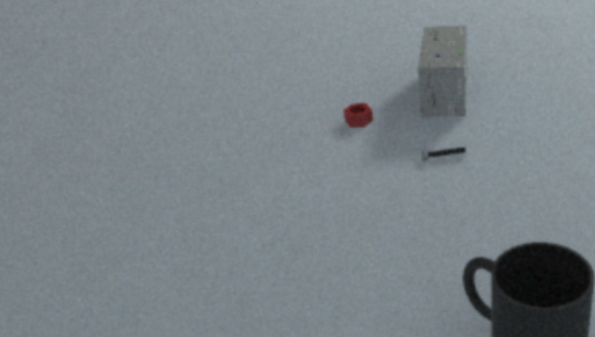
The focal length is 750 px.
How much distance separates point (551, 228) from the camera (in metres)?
0.732

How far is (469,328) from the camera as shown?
639 millimetres

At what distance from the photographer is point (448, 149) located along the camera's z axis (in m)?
0.864

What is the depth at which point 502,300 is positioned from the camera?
539mm

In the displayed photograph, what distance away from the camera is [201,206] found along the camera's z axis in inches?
33.88

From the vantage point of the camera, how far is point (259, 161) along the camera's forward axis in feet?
3.031

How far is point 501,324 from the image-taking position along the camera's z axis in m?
0.554
